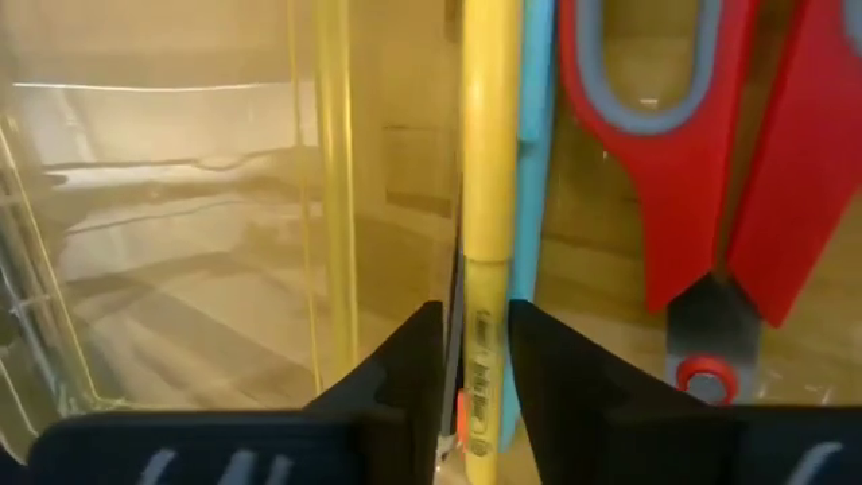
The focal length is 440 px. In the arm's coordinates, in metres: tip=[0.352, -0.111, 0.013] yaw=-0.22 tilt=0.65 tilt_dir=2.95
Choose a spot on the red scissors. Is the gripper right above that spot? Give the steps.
Red scissors: at (687, 175)
Spot straight below the gripper: (482, 315)
Offset right in the picture ~ 0.037 m
Offset up in the picture ~ 0.039 m
Picture right, in the arm's axes = (cos(yaw), sin(yaw)) = (cos(-0.22), sin(-0.22)) = (0.976, -0.218)
Picture up, in the arm's axes = (-sin(yaw), cos(yaw)) = (0.218, 0.976)
Move = offset right * picture right + offset up * picture up = 0.037 * (0.976, -0.218) + 0.039 * (0.218, 0.976) = (0.045, 0.030) m
Goal = tip + move = (0.352, -0.111) + (0.045, 0.030) = (0.397, -0.081) m
Length of the move = sqrt(0.045**2 + 0.030**2) = 0.054 m
Lined up (within 0.02 m)? 0.054 >= 0.02, so no
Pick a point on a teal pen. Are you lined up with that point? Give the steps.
Teal pen: at (534, 160)
Spot straight below the gripper: (482, 315)
Offset right in the picture ~ 0.007 m
Offset up in the picture ~ 0.038 m
Picture right, in the arm's axes = (cos(yaw), sin(yaw)) = (cos(-0.22), sin(-0.22)) = (0.976, -0.218)
Picture up, in the arm's axes = (-sin(yaw), cos(yaw)) = (0.218, 0.976)
Move = offset right * picture right + offset up * picture up = 0.007 * (0.976, -0.218) + 0.038 * (0.218, 0.976) = (0.015, 0.036) m
Goal = tip + move = (0.352, -0.111) + (0.015, 0.036) = (0.367, -0.075) m
Length of the move = sqrt(0.015**2 + 0.036**2) = 0.039 m
Lined up (within 0.02 m)? 0.039 >= 0.02, so no
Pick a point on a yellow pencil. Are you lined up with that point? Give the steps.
Yellow pencil: at (490, 148)
Spot straight below the gripper: (482, 315)
Offset right in the picture ~ 0.002 m
Offset up in the picture ~ 0.042 m
Picture right, in the arm's axes = (cos(yaw), sin(yaw)) = (cos(-0.22), sin(-0.22)) = (0.976, -0.218)
Picture up, in the arm's axes = (-sin(yaw), cos(yaw)) = (0.218, 0.976)
Move = offset right * picture right + offset up * picture up = 0.002 * (0.976, -0.218) + 0.042 * (0.218, 0.976) = (0.011, 0.041) m
Goal = tip + move = (0.352, -0.111) + (0.011, 0.041) = (0.363, -0.070) m
Length of the move = sqrt(0.011**2 + 0.041**2) = 0.042 m
Lined up (within 0.02 m)? 0.042 >= 0.02, so no
